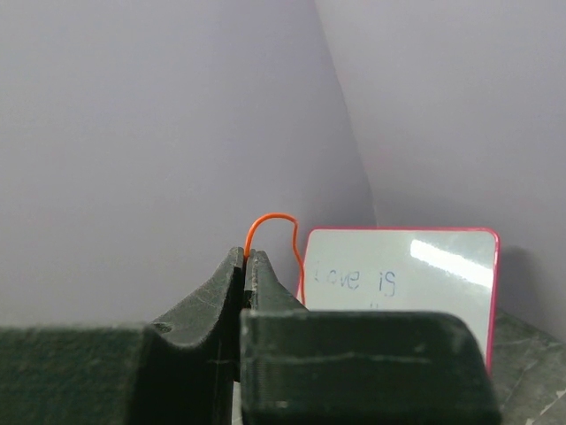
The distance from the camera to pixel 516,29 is 51.6 cm.
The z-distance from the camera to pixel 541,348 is 69.7 cm.
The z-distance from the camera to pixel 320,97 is 89.4 cm.
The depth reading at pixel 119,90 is 69.6 cm.
